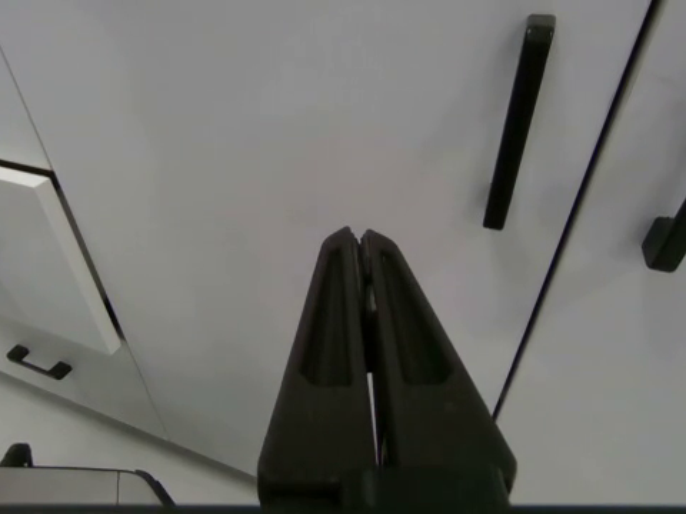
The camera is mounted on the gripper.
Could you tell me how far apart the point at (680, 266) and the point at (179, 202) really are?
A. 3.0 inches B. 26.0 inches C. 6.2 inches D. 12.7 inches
D. 12.7 inches
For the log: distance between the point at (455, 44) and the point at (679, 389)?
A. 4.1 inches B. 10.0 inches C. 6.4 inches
B. 10.0 inches
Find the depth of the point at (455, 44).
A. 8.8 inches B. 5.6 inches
A. 8.8 inches
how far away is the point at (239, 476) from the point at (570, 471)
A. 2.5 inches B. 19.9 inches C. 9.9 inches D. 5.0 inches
B. 19.9 inches
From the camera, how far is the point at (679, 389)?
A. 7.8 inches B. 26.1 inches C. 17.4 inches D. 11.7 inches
D. 11.7 inches
